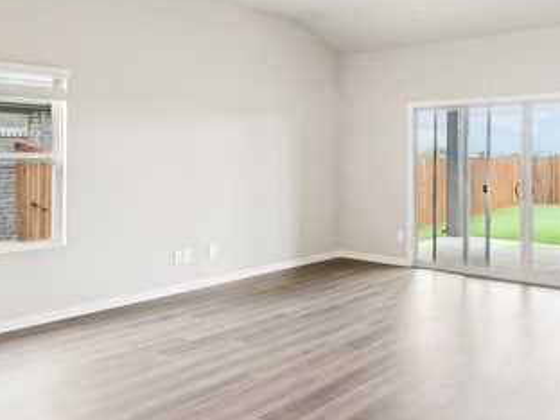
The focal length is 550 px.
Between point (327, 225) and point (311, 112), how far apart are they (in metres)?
1.49

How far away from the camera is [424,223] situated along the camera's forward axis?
21.9 ft

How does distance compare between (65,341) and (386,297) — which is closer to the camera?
(65,341)

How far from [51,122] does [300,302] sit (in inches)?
102

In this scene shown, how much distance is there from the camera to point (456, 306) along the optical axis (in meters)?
4.87

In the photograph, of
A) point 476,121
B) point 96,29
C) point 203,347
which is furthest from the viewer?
point 476,121

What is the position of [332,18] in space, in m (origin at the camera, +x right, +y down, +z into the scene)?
(0.62, -2.22, 6.21)

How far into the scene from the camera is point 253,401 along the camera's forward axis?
3229 mm

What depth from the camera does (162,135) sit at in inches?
218

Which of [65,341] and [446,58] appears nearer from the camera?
[65,341]

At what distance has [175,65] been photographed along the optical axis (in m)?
5.54

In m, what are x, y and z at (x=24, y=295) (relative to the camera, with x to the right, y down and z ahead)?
(-1.91, 0.63, 4.87)

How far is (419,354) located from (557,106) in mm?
3244

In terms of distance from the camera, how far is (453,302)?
499 cm

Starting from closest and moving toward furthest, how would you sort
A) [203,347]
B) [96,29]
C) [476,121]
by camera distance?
[203,347]
[96,29]
[476,121]

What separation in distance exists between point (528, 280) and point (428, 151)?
195 cm

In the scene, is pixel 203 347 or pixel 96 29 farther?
pixel 96 29

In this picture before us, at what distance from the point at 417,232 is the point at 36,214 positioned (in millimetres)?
3996

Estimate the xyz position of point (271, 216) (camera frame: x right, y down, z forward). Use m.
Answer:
(-0.05, 0.06, 6.52)

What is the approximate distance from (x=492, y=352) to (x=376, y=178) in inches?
140

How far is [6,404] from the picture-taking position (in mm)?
3428

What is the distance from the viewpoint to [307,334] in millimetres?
4313

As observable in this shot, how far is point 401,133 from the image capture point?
6.63 metres
